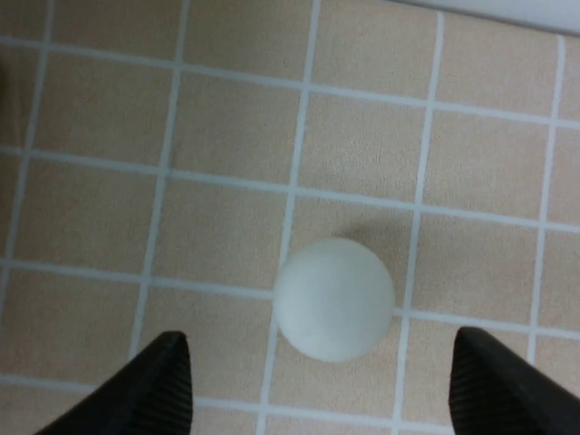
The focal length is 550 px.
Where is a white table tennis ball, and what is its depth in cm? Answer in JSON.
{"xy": [333, 296], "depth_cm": 16.3}
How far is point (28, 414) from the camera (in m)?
0.186
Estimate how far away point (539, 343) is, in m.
0.201
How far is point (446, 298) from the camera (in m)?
0.200
